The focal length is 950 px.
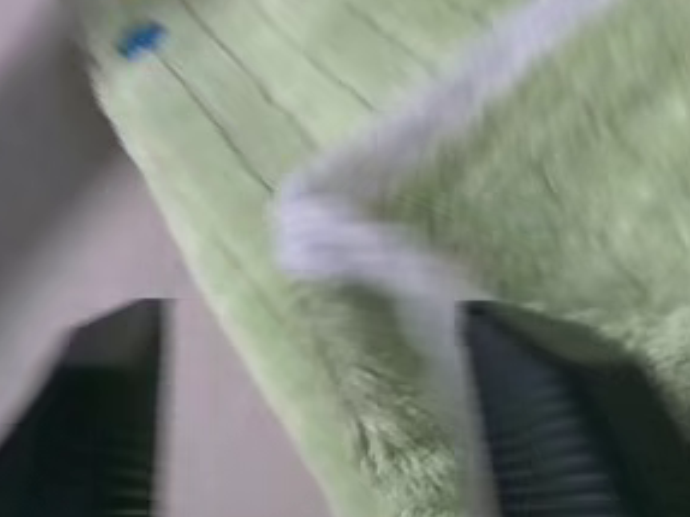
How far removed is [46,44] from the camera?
0.24 metres

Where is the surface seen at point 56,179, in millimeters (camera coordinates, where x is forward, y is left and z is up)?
(221, 69, 19)

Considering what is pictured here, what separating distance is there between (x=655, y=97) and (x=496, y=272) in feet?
0.11

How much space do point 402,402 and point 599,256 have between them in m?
0.03

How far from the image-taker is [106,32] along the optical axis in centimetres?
21.6

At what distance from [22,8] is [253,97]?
0.11m

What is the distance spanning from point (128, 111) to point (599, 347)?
0.14m

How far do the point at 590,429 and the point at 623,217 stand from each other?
62 mm

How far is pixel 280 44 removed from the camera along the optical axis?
0.626ft

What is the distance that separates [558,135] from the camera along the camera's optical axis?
139mm

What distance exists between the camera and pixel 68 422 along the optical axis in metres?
0.07

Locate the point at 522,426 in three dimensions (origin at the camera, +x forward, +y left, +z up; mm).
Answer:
(86, -15, -15)

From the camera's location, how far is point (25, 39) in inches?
9.91

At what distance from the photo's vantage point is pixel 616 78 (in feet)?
0.46

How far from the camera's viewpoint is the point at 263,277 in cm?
15.4

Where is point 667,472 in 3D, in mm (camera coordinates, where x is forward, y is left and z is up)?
(72, -23, -15)

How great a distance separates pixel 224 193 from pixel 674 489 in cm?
11.5

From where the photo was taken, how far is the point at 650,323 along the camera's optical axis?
12.0 cm
